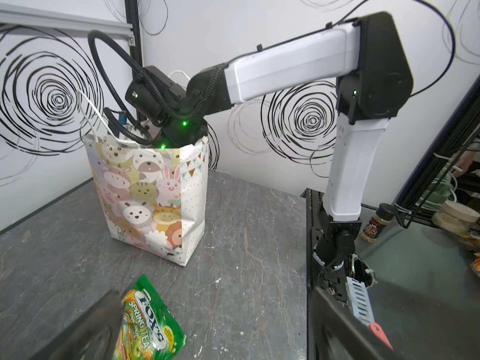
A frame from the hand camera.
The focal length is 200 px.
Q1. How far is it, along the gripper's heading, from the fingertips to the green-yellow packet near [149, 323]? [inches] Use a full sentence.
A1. The remaining forward travel before the fingers are even with the green-yellow packet near [149, 323] is 5.2 in.

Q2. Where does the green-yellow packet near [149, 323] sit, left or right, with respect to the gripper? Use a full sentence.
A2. With the gripper as reference, the green-yellow packet near [149, 323] sits to the left.

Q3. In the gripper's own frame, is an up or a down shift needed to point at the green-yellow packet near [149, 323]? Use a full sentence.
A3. To aim directly at the green-yellow packet near [149, 323], the end effector must shift, in its own frame, down.

